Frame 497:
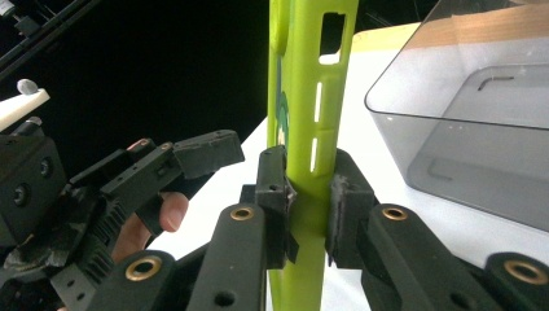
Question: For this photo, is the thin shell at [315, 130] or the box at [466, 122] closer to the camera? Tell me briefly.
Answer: It looks like the thin shell is nearer.

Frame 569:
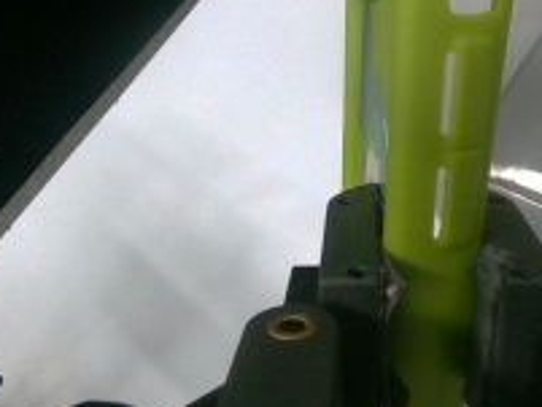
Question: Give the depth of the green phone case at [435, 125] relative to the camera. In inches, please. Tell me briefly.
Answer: Maybe 3.0 inches.

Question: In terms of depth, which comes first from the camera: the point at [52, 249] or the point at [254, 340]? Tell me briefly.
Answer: That's the point at [254, 340].

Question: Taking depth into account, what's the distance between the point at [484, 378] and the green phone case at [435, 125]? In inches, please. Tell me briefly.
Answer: approx 1.4 inches

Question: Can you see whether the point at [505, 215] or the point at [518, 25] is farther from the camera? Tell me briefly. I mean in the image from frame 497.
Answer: The point at [518, 25], I'd say.

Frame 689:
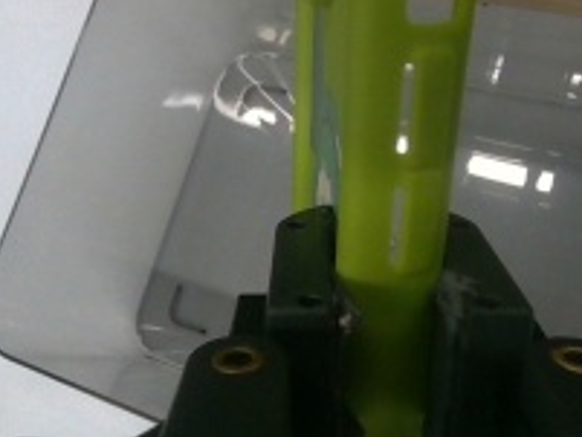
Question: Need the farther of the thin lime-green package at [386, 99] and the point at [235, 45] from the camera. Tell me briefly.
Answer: The point at [235, 45], it's more distant.

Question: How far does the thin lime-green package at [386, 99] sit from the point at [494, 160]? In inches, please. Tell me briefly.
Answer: 8.5 inches

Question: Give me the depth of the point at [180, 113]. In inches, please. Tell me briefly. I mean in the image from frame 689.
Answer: The camera is 12.2 inches from the point at [180, 113].

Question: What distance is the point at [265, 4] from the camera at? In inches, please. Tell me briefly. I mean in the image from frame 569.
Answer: About 17.8 inches.

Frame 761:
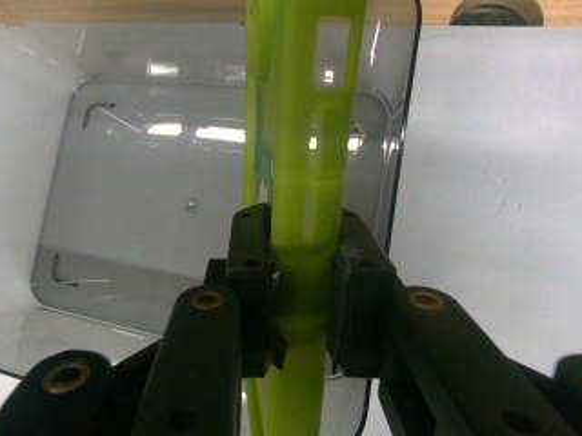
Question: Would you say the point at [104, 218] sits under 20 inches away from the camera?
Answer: Yes

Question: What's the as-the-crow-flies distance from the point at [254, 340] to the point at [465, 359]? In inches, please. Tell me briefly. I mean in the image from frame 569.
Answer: Around 1.4 inches, point to point.

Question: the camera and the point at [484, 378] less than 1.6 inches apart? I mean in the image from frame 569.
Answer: No

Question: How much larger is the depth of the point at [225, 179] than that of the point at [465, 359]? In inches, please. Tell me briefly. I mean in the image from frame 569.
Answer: By about 12.2 inches.

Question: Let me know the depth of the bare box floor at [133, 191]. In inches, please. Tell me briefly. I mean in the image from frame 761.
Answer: 10.0 inches, roughly.

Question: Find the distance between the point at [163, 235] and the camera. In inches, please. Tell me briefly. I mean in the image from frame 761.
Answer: I'd say 9.7 inches.

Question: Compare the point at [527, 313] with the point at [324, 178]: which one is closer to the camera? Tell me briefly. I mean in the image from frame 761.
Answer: The point at [324, 178] is nearer.

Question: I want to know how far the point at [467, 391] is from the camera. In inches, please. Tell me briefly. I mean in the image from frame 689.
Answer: It's about 3.0 inches away.

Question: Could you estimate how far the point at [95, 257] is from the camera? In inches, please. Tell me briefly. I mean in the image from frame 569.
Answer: Approximately 16.6 inches.

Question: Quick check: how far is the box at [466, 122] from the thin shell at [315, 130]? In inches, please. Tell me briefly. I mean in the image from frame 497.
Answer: That's roughly 4.6 inches.

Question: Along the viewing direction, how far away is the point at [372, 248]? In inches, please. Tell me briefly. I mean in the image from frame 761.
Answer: The depth is 3.4 inches.

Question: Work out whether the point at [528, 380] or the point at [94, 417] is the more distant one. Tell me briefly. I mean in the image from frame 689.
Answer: That would be the point at [94, 417].

